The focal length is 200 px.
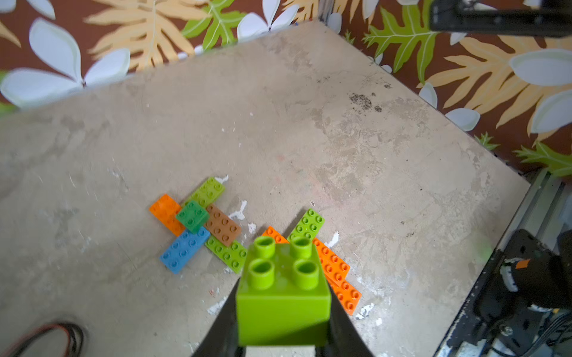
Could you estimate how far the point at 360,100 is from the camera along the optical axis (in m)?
0.498

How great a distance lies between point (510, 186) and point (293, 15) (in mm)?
718

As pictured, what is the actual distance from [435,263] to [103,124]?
0.638 m

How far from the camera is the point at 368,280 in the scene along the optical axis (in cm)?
30.7

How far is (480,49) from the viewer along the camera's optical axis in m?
0.453

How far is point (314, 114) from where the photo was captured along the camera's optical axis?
45.8cm

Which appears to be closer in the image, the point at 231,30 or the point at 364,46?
the point at 231,30

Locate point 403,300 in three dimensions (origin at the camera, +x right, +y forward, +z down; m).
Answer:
(0.179, 0.299, 0.175)

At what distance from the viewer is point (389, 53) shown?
61.2cm

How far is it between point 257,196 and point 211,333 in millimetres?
287

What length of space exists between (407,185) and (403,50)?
0.414 metres

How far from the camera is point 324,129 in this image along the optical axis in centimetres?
43.8

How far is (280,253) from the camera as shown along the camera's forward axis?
8.4 cm

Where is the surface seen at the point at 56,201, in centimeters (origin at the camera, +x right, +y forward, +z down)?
(-34.8, 30.6, 3.8)

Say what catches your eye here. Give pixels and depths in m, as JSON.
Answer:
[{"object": "mixed cross", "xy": [217, 232], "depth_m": 0.295}, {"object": "table", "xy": [371, 154], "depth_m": 0.421}, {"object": "orange-and-lime cross", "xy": [333, 265], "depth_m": 0.292}]

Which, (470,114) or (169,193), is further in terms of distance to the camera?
(470,114)

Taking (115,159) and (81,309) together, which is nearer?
(81,309)

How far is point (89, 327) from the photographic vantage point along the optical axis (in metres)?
0.243
